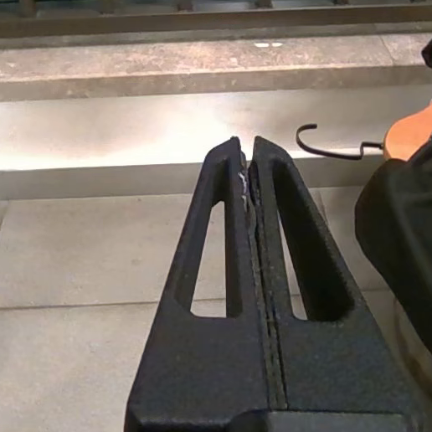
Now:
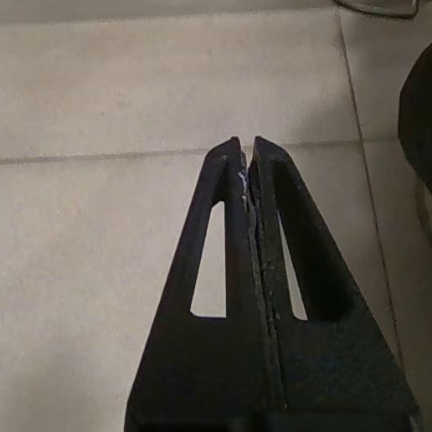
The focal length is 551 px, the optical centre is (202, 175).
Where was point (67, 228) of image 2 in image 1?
[80, 365]
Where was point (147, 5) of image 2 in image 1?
[159, 183]
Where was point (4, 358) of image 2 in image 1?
out of view
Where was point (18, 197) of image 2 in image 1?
[37, 337]
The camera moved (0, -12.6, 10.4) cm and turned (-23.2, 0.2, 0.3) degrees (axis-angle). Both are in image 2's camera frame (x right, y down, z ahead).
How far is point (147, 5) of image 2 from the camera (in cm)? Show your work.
Same point in image 1: (159, 183)
Lens distortion: small
Corrected for the turn = (159, 183) rotated by (23.2, -0.2, -0.3) degrees = (153, -52)
Disparity in y = -52 − 5 = -57 px
Pixels from centre = -52 − 175 = -227 px
Depth = (focal length × move down − pixels from centre × move ahead) ÷ disparity = (551 × (-12.6) − (-227) × 10.4) ÷ (-57) = (-6942.6 − (-2360.8)) ÷ (-57) = -4581.8 ÷ (-57) = 80.4 cm
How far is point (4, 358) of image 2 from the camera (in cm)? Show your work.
Same point in image 1: out of view, so can't triangulate
Depth ≈ 66.7 cm
